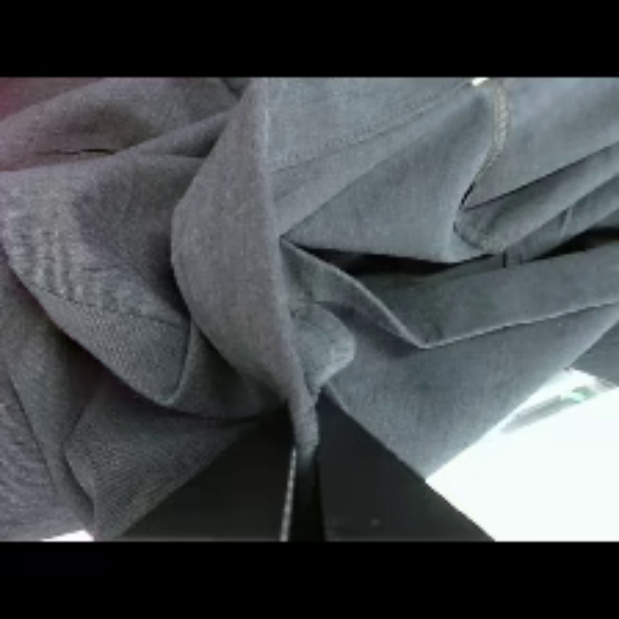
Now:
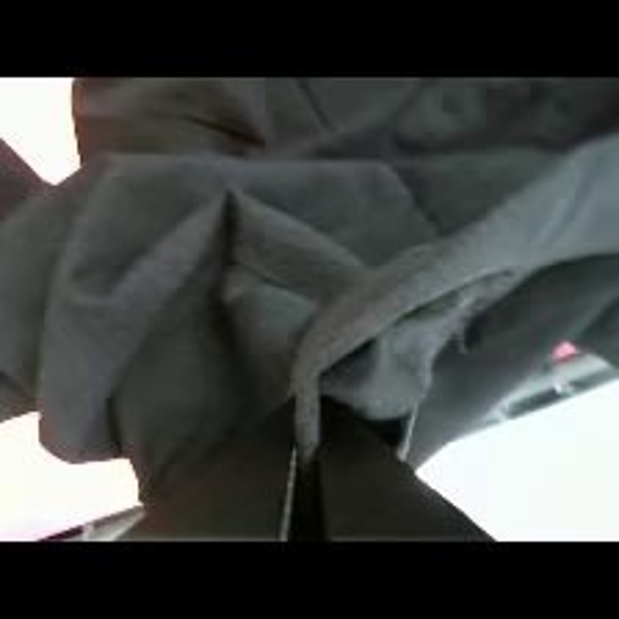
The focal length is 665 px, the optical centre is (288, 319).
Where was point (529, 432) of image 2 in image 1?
[527, 453]
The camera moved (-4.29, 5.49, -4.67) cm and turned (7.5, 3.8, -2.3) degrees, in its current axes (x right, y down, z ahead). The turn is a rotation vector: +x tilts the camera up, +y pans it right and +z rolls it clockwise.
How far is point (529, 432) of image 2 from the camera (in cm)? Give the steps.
Same point in image 1: (527, 453)
Lens distortion: small
Without the rotation = (527, 453) rotated by (-7.5, -3.8, 2.3) degrees = (479, 552)
Parallax in y = 552 - 432 = 120 px
Pixels from centre = 552 - 319 = 233 px
Depth = (focal length × move down - pixels from centre × move ahead) / parallax = (665 × 5.49 - 233 × (-4.67)) / 120 = (3650.85 - (-1088.11)) / 120 = 4738.96 / 120 = 39.5 cm
